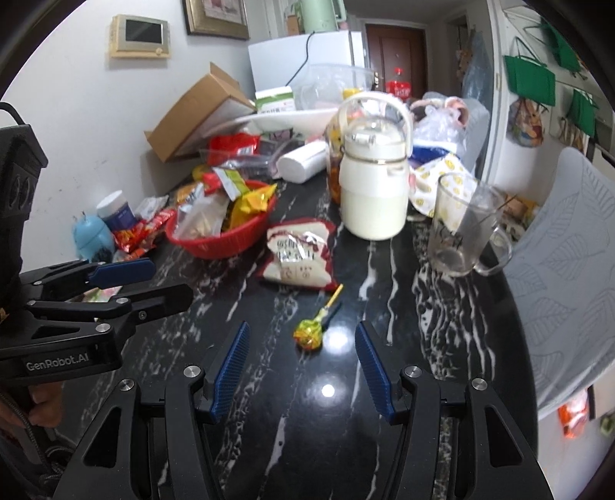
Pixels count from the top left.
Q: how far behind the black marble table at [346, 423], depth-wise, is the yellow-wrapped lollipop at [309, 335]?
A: Approx. 4.4 centimeters.
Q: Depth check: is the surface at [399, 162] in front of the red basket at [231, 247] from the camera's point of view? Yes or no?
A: Yes.
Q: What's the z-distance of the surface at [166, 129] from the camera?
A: Approx. 43.1 centimeters.
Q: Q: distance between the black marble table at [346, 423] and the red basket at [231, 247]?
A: Approx. 25.1 centimeters.
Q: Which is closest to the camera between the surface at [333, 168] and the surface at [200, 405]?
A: The surface at [200, 405].
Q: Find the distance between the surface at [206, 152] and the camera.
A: Approx. 50.2 centimeters.
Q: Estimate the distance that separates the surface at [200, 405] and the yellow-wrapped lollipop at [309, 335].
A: Approx. 15.3 centimeters.
